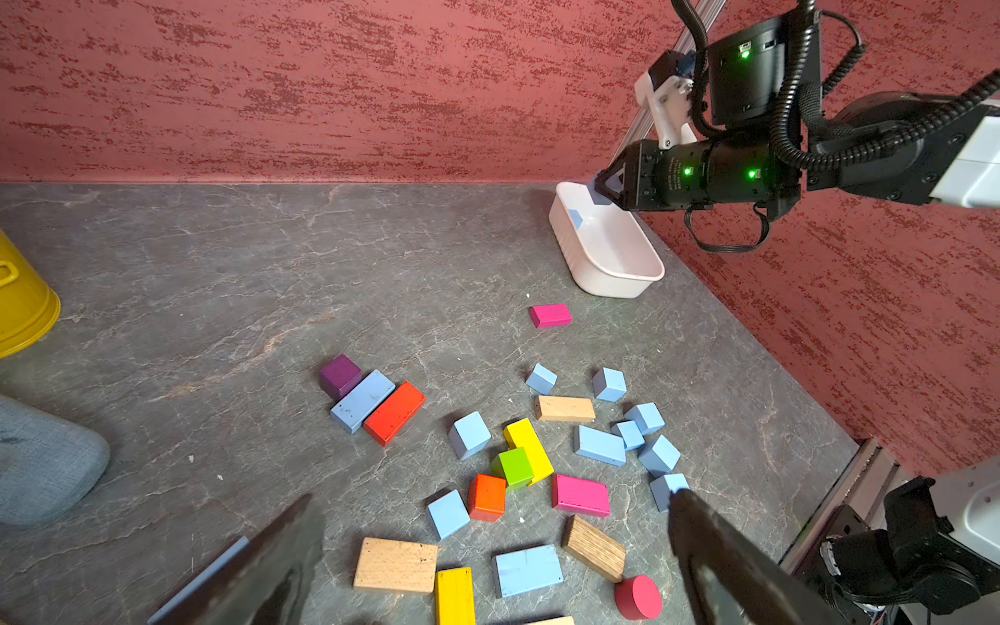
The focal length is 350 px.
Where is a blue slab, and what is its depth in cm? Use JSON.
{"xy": [599, 446], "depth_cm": 41.4}
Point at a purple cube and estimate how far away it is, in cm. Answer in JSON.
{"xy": [341, 376], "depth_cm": 35.0}
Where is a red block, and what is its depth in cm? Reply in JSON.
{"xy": [404, 402], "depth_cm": 37.0}
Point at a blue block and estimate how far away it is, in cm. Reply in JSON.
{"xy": [370, 394], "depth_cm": 36.3}
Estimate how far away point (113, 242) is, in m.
0.390
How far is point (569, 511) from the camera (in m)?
0.370
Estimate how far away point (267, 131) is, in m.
0.495
